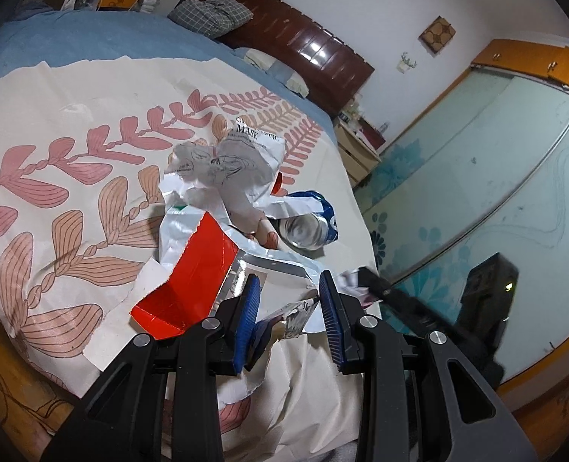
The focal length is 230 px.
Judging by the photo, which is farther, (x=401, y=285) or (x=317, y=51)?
(x=317, y=51)

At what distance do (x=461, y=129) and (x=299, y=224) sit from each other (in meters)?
1.781

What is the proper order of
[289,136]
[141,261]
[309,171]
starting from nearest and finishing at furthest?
[141,261] < [309,171] < [289,136]

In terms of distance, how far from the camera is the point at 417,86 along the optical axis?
66.31 inches

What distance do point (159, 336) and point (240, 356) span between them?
0.233 ft

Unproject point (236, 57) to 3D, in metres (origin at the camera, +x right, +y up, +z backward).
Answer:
(-0.328, 1.166, -1.224)

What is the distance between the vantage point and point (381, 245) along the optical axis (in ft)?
4.748

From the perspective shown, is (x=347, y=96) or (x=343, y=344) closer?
(x=343, y=344)

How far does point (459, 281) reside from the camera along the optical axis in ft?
2.758

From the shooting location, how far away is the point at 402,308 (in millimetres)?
160

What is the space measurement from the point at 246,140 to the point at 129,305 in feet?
0.556

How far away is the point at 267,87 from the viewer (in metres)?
1.063

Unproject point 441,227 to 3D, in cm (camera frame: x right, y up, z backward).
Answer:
(86.8, 1.4, -107.7)

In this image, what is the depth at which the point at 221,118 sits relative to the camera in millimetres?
413

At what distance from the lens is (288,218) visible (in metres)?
0.309

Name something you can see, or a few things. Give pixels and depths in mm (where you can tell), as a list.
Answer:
- red foil wrapper [192,285]: 121 mm
- leaf-patterned cover [61,144]
- crumpled white mask bag [235,167]: 223 mm
- crumpled foil wrapper [292,317]

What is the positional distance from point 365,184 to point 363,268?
2.066m

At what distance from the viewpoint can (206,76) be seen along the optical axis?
0.647 m
